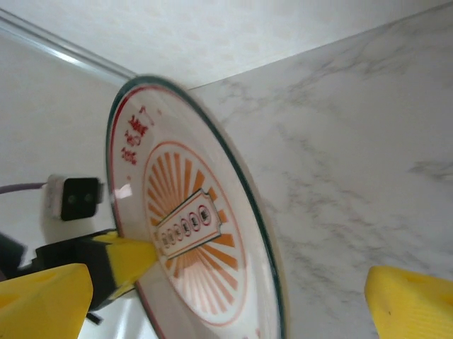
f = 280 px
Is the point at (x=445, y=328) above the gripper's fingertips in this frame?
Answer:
no
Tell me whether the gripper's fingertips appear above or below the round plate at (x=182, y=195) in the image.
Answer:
below
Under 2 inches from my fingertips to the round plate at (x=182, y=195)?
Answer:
no
